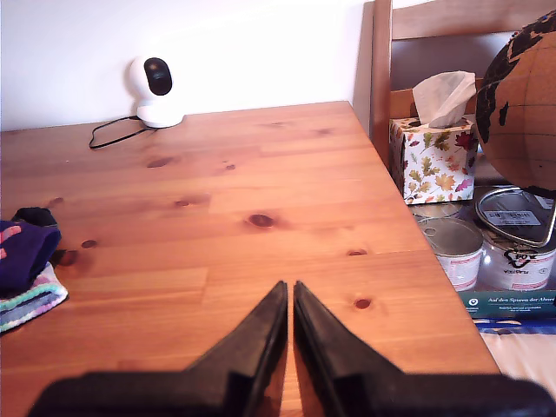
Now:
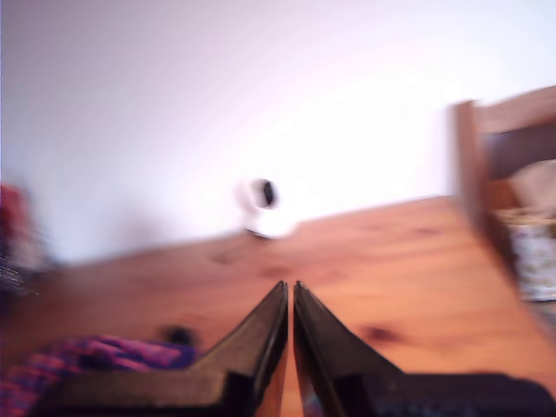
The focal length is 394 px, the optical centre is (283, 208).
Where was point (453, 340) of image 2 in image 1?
[341, 229]
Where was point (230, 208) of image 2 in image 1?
[116, 91]
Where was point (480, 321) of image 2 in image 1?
[368, 212]
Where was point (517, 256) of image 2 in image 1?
[407, 163]
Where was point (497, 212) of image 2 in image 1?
[396, 120]
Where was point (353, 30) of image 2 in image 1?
out of view
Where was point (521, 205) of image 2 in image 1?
[419, 115]
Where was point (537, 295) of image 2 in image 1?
[419, 199]
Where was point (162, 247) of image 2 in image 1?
[29, 129]
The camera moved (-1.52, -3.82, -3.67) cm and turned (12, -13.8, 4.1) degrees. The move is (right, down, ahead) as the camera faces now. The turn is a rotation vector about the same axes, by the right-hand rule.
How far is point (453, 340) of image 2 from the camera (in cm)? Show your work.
In image 1: (341, 229)
Lens distortion: small
Corrected for the turn = (341, 229) rotated by (-12, 13.8, -4.1) degrees = (452, 310)
Parallax in y = 310 - 340 = -30 px
Pixels from centre = 310 - 208 = 102 px
Depth = (focal length * move down - pixels from centre * move ahead) / parallax = (394 * (-3.82) - 102 * (-3.67)) / (-30) = (-1505.08 - (-374.34)) / (-30) = -1130.74 / (-30) = 37.7 cm
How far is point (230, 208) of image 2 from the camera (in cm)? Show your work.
In image 1: (116, 91)
Lens distortion: small
Corrected for the turn = (116, 91) rotated by (-12, 13.8, -4.1) degrees = (219, 189)
Parallax in y = 189 - 208 = -19 px
Pixels from centre = 189 - 208 = -19 px
Depth = (focal length * move down - pixels from centre * move ahead) / parallax = (394 * (-3.82) - (-19) * (-3.67)) / (-19) = (-1505.08 - 69.73) / (-19) = -1574.81 / (-19) = 82.9 cm
